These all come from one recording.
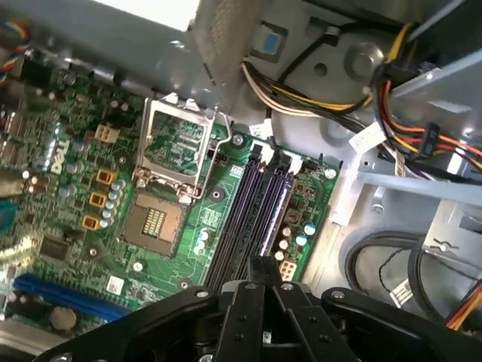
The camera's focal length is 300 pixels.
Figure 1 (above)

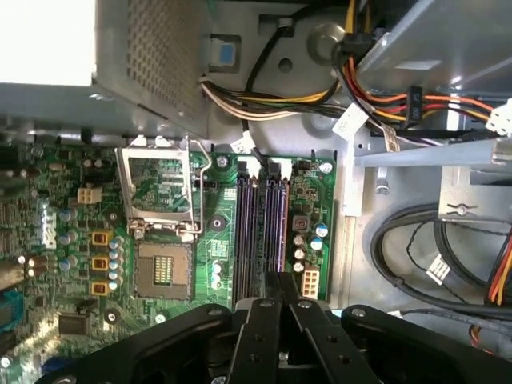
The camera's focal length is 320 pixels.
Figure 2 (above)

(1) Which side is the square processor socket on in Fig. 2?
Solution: Left.
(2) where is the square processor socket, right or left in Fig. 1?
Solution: Left.
